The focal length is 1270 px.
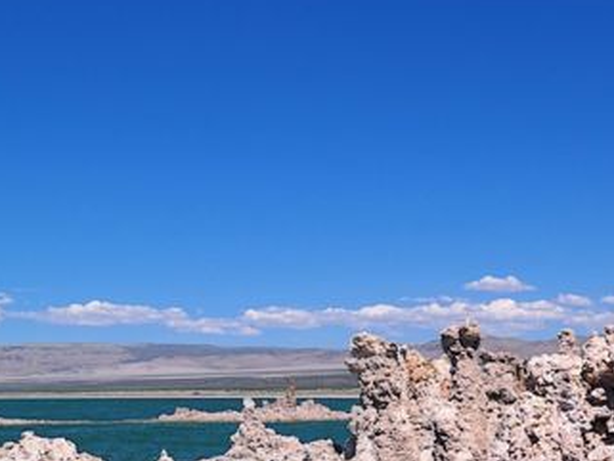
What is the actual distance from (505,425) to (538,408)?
0.65 ft

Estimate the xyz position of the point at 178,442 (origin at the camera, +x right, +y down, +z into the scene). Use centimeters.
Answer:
(-566, 945, 5712)

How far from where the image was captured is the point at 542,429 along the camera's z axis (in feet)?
18.8

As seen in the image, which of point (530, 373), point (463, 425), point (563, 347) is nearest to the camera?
point (530, 373)

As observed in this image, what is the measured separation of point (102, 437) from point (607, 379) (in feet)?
195

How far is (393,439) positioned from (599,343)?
11.3 metres

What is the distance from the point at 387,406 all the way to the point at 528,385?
11.6 meters

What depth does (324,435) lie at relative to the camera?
60280 millimetres

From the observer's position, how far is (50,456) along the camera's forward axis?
650 cm

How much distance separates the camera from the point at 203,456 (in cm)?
4582

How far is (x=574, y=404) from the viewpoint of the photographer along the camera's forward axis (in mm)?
5750

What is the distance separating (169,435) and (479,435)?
5111 cm

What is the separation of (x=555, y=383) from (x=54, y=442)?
2630mm

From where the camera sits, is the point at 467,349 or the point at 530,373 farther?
the point at 467,349

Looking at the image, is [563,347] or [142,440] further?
[142,440]

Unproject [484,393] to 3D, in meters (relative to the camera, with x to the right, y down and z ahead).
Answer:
(2.49, 2.27, 17.64)

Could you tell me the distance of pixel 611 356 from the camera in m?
5.69

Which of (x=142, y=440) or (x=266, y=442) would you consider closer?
(x=266, y=442)

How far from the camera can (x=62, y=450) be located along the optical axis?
664 cm

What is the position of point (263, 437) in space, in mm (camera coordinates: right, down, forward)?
(-987, 4709, 29124)

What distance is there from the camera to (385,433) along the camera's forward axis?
56.2 feet

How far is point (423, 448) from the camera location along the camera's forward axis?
54.3 ft

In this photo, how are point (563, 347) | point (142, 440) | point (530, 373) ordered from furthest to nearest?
1. point (142, 440)
2. point (563, 347)
3. point (530, 373)
